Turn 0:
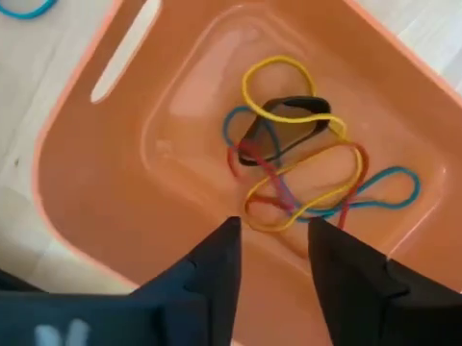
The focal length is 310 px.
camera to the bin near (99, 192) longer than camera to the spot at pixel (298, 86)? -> no
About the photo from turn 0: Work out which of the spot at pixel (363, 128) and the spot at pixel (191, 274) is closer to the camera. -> spot at pixel (191, 274)
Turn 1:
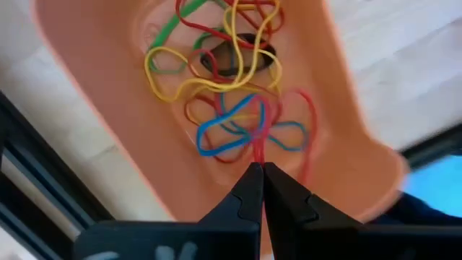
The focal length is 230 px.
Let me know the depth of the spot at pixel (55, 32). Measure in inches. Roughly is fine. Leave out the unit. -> 4
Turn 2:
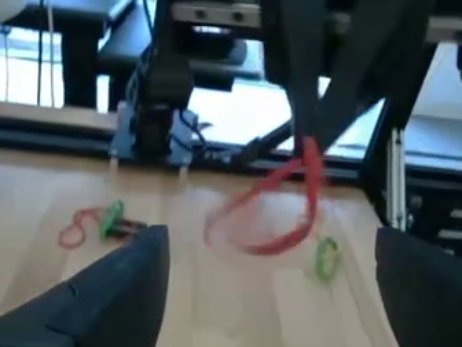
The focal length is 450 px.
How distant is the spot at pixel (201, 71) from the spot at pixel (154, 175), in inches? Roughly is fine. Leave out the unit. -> 13
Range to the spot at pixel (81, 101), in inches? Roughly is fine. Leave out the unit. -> 40
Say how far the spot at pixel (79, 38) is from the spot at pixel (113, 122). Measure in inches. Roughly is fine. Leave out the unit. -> 10
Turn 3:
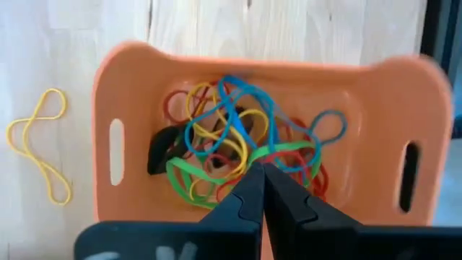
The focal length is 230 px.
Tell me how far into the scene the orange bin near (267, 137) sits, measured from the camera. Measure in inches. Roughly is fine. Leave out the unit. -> 8
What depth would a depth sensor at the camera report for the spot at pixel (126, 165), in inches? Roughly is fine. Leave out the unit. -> 7
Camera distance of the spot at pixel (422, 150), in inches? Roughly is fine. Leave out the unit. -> 5
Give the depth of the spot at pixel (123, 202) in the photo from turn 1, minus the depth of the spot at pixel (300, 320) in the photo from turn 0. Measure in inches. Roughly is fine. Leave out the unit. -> 3
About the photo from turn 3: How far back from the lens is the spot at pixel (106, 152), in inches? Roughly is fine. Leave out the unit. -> 6
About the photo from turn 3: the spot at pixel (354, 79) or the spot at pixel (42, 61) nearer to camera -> spot at pixel (354, 79)
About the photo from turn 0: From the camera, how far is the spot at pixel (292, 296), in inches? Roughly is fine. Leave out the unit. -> 7
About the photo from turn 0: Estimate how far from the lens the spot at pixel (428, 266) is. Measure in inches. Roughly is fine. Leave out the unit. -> 7
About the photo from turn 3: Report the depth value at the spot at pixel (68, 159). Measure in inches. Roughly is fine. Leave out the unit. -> 9
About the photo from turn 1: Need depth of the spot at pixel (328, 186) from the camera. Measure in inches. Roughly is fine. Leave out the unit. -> 7
